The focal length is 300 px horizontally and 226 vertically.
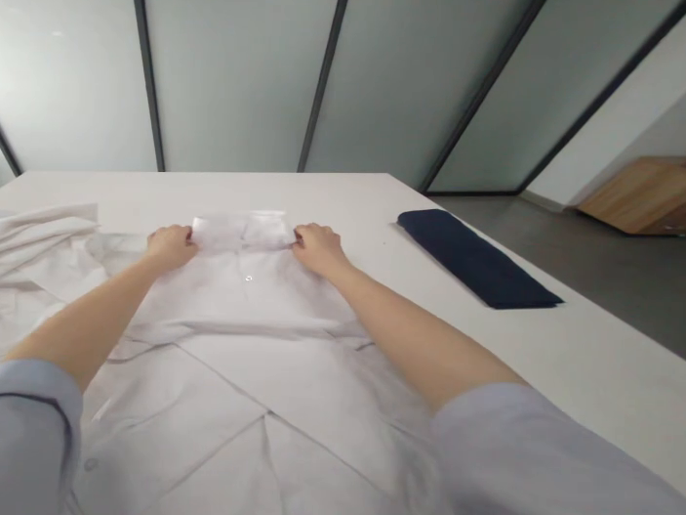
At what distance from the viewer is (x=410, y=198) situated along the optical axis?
921 mm

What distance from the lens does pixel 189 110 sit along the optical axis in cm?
153.8

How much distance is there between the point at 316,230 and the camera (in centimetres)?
52.8

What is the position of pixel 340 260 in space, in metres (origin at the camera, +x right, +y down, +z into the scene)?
(-0.006, 0.005, 0.490)

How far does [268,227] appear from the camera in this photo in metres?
0.495

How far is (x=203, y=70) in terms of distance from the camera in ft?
4.533

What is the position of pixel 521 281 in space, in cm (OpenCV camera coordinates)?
(28.3, 4.9, 68.7)

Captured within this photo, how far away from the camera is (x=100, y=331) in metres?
0.259

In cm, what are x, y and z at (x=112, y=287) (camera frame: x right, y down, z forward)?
(-24.8, 5.0, 28.2)

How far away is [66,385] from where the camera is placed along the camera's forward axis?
20.3 centimetres

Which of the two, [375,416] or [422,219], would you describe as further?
[422,219]

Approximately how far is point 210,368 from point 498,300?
48.2 centimetres

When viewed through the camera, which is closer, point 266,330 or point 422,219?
point 266,330

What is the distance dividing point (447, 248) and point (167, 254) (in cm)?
55.9

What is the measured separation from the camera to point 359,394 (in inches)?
15.42

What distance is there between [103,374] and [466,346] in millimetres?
389

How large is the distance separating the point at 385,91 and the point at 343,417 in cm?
218.8

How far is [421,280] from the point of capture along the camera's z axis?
2.132 ft

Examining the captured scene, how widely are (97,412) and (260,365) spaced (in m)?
0.187

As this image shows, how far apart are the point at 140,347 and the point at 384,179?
34.89 inches
